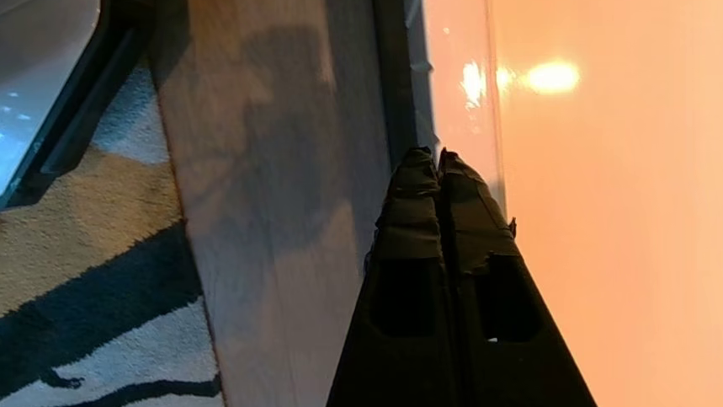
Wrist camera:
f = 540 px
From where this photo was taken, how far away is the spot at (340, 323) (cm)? 62.5 cm
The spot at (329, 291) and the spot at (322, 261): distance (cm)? 3.6 cm
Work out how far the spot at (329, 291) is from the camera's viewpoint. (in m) 0.613 m
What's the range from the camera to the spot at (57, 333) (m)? 0.621 m
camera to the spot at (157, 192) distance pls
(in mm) 586 mm
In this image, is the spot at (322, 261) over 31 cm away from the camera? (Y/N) Y
